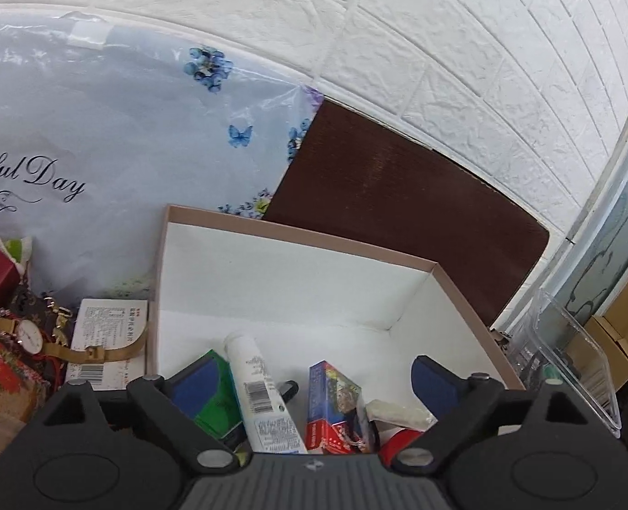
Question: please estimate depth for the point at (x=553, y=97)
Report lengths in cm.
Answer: 37.3 centimeters

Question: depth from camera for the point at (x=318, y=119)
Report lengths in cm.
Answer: 25.8 centimeters

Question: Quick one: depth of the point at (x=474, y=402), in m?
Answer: 0.075 meters

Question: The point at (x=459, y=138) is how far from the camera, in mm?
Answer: 363 millimeters

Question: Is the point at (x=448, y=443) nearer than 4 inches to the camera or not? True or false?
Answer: true

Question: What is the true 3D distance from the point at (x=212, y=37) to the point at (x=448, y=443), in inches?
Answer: 11.1 inches

